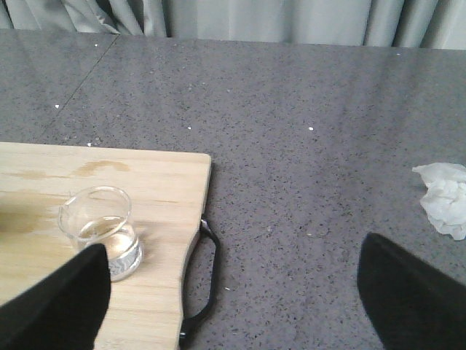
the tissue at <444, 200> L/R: right
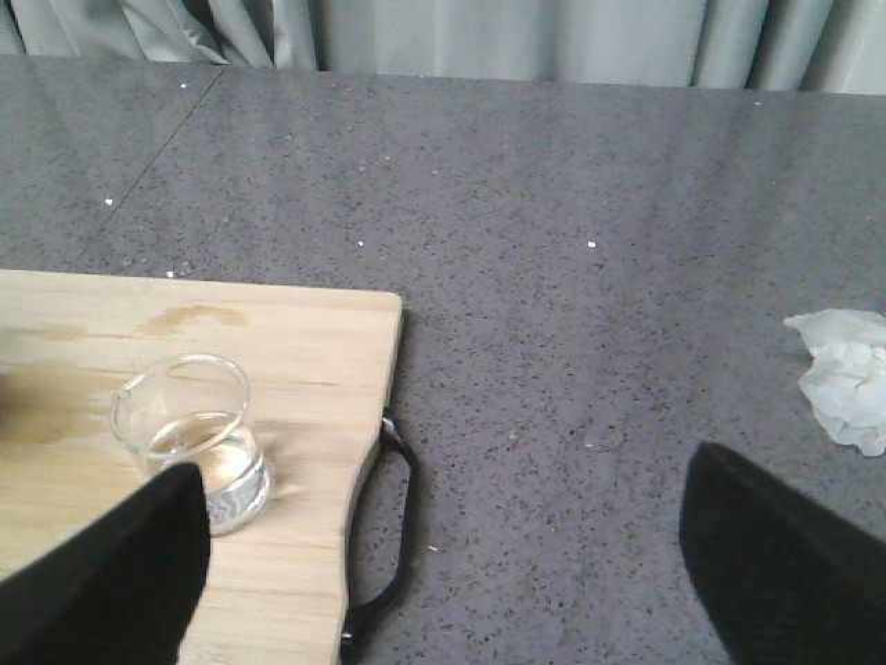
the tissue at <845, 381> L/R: right
